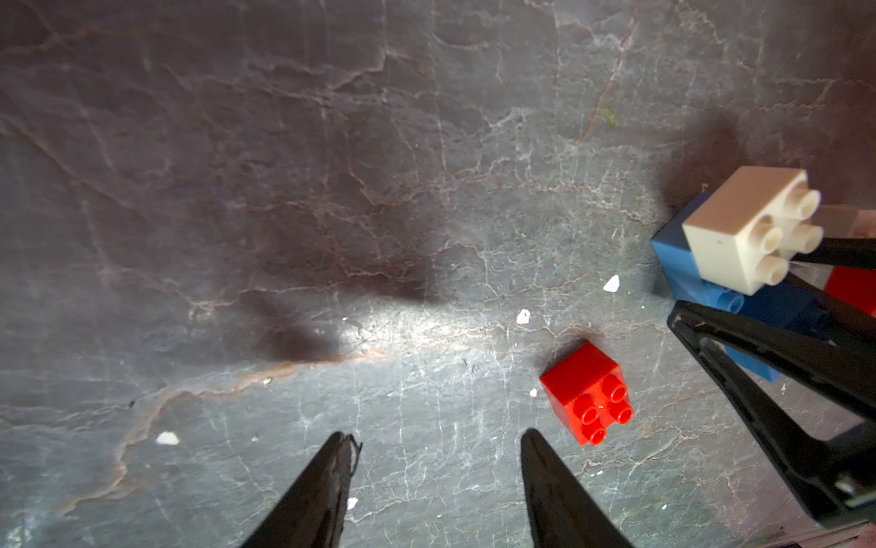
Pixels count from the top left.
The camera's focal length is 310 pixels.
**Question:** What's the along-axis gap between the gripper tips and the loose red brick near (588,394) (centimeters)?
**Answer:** Approximately 3.9cm.

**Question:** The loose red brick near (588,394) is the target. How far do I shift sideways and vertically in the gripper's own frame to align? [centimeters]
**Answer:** Right 7.0cm; down 2.1cm.

